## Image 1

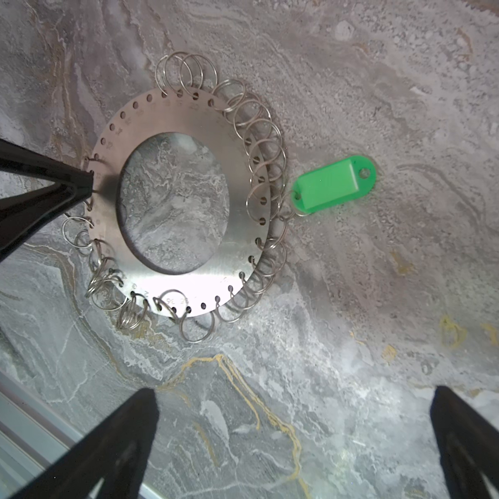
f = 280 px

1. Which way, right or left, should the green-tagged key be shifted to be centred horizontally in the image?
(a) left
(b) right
a
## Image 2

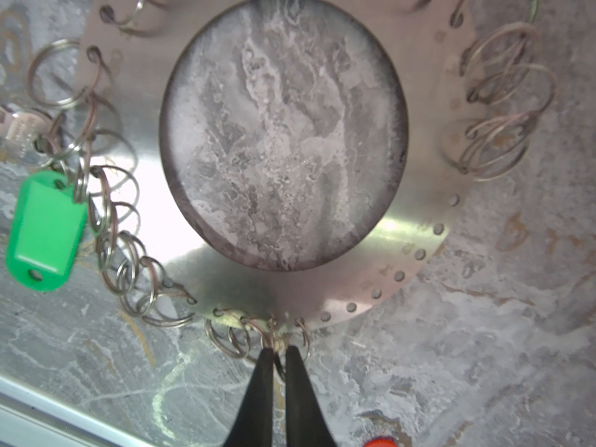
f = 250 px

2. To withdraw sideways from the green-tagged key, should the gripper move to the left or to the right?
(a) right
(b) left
a
